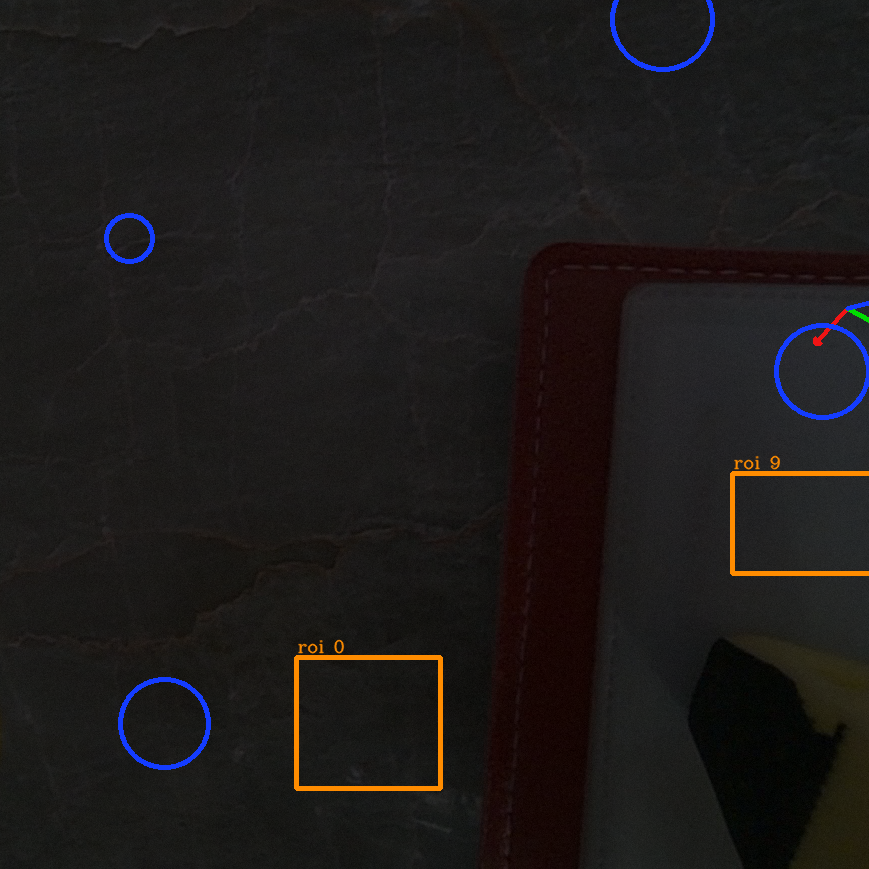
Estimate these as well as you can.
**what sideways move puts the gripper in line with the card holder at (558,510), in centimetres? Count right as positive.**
3

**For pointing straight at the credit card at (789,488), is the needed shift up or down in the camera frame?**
up

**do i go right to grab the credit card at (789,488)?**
Yes

